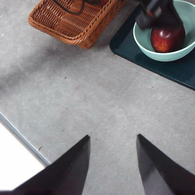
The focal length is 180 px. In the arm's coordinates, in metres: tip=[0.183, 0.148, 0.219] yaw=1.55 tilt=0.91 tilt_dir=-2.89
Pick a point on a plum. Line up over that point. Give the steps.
Plum: at (167, 38)
Where the gripper would land: (153, 172)
Gap right in the picture ≈ 0.054 m
Gap up in the picture ≈ 0.206 m
Picture right, in the arm's axes = (cos(yaw), sin(yaw)) = (cos(1.55), sin(1.55)) = (0.021, 1.000)
Picture up, in the arm's axes = (-sin(yaw), cos(yaw)) = (-1.000, 0.021)
Move = gap right × picture right + gap up × picture up = 0.054 × (0.021, 1.000) + 0.206 × (-1.000, 0.021) = (-0.205, 0.058) m
Target = tip + move = (0.183, 0.148) + (-0.205, 0.058) = (-0.022, 0.206) m
Length of the move = √((-0.205)² + 0.058²) = 0.213 m
Lined up before moving (within 0.02 m)? 0.213 ≥ 0.02, so no
